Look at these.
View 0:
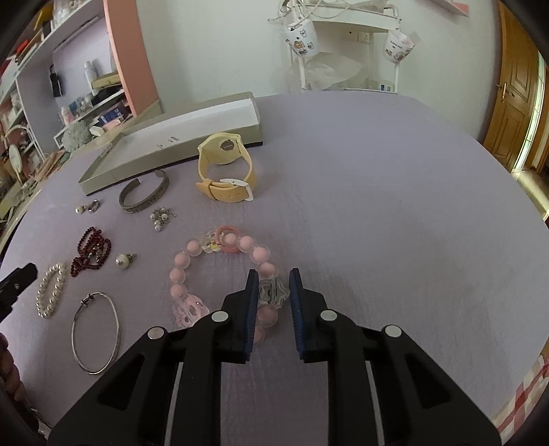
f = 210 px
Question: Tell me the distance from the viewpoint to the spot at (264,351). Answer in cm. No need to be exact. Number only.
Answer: 11

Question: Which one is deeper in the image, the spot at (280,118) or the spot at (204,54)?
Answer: spot at (204,54)

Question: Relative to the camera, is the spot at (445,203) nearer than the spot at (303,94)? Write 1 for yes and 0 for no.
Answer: 1

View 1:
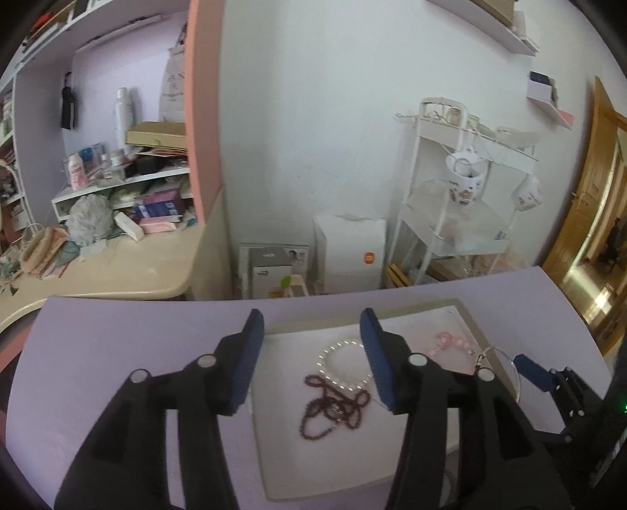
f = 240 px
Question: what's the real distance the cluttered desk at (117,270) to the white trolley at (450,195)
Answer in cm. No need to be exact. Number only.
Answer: 73

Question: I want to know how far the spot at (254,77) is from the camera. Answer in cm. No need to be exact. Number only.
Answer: 51

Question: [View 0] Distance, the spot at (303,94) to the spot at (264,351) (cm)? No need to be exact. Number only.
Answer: 45

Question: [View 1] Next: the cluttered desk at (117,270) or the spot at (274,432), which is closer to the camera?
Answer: spot at (274,432)

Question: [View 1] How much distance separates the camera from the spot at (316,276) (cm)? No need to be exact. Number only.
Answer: 91

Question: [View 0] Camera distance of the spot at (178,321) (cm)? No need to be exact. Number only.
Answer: 12

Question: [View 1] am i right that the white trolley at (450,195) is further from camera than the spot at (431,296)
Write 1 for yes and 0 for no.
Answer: 1

